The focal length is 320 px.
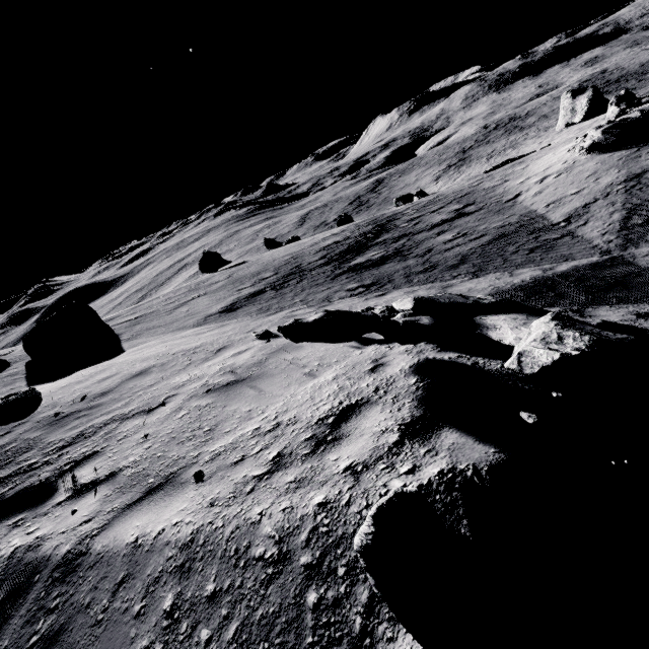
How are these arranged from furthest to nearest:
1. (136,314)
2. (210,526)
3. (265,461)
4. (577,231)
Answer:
1. (136,314)
2. (577,231)
3. (265,461)
4. (210,526)

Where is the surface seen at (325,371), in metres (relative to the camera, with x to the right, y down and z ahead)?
(0.01, 0.85, 5.82)

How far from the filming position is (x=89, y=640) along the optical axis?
2305 millimetres

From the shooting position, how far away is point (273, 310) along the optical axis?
43.3ft

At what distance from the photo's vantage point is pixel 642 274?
8797 millimetres

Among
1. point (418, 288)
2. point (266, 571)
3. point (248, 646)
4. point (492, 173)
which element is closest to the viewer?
point (248, 646)

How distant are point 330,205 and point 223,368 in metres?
77.3

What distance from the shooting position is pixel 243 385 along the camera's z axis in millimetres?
5891

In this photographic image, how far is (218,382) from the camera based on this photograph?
625cm

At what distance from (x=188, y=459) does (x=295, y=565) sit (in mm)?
2524

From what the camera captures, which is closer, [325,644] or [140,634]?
[325,644]

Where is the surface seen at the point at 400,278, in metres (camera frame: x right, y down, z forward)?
(2.99, -1.83, 12.86)

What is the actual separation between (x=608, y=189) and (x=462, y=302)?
14.2m

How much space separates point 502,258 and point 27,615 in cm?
1389

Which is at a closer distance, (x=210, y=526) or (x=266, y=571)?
(x=266, y=571)

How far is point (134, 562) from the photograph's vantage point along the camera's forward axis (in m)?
2.60

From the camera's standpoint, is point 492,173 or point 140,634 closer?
point 140,634

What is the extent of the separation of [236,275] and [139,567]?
832 inches

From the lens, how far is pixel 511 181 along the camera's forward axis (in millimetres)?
20734

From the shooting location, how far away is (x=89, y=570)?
108 inches

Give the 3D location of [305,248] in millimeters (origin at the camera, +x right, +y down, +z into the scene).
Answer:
(-1337, -5384, 23125)

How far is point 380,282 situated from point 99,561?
11.6 m

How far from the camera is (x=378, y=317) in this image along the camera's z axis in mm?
4277
